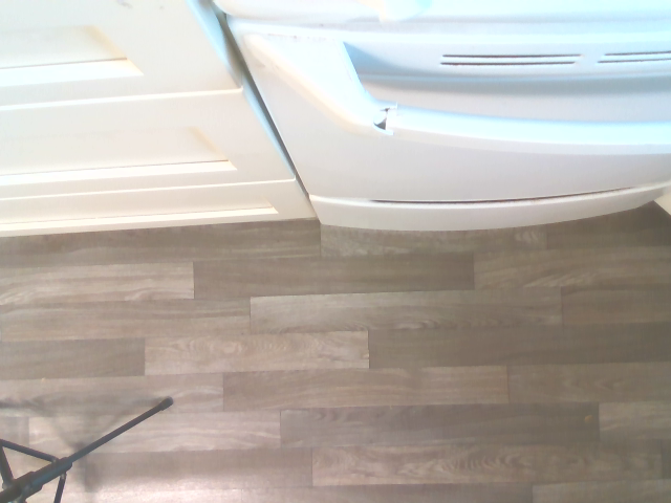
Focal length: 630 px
measured distance the surface at (111, 422) to the surface at (225, 485)	0.29 meters
dist the surface at (413, 420) to the surface at (655, 430)	0.50 meters
the surface at (655, 430) distance to camera	1.34 meters
the surface at (111, 422) depth (from camera)	1.40 meters
the surface at (377, 453) camera range	1.36 meters
